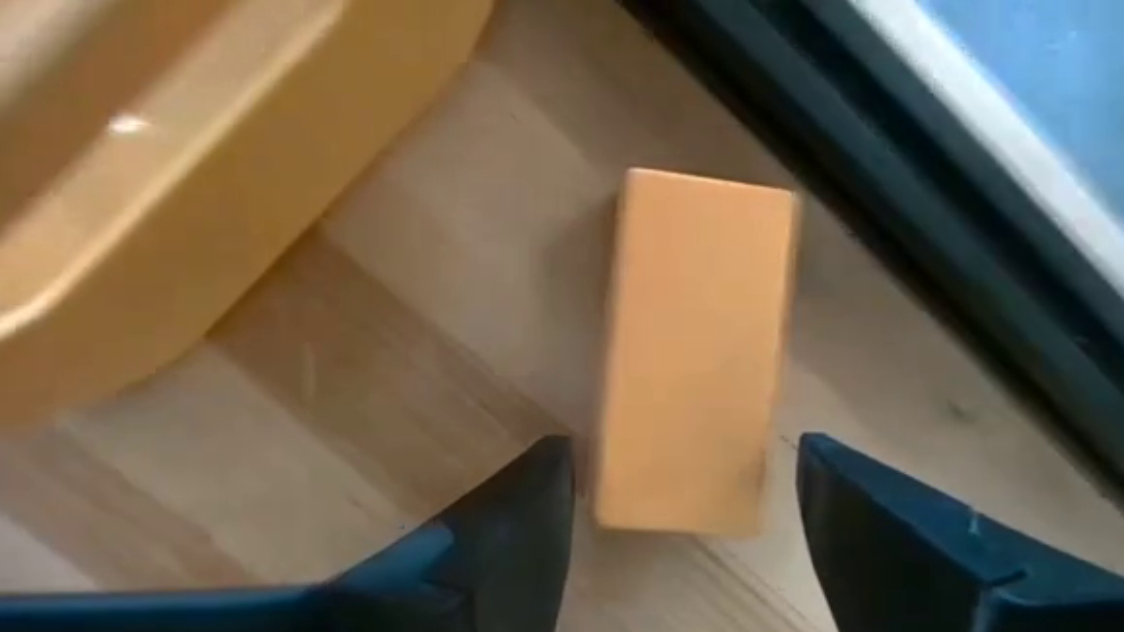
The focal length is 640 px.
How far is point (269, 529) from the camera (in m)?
0.116
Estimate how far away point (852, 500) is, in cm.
8.3
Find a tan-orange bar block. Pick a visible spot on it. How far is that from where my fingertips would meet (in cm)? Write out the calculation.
Where the fingertips would meet: pixel (697, 459), depth ~ 10.9 cm
Tan-orange bar block: pixel (706, 230), depth ~ 10.3 cm
Forward = object depth - fingertip depth = 10.3 - 10.9 = -0.6 cm
Right of the fingertips ~ 0.1 cm
Down from the fingertips ~ -3.8 cm
Straight-line distance = sqrt(forward**2 + right**2 + down**2) = sqrt((-0.6)**2 + 0.1**2 + (-3.8)**2) = 3.8 cm
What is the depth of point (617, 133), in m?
0.122
